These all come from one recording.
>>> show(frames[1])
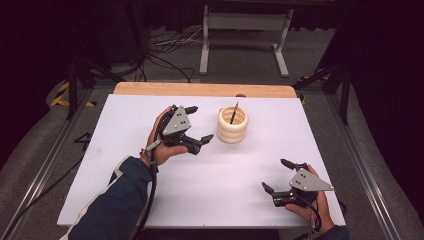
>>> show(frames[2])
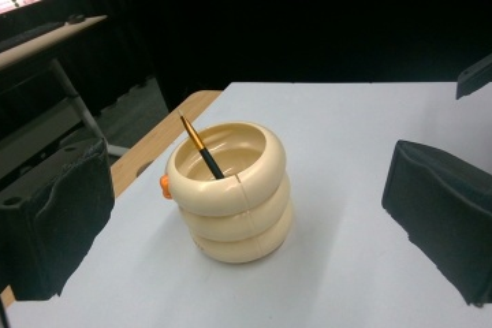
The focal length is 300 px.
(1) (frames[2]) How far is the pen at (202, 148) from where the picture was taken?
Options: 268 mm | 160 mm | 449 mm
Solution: 268 mm
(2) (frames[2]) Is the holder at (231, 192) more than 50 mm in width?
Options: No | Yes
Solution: Yes
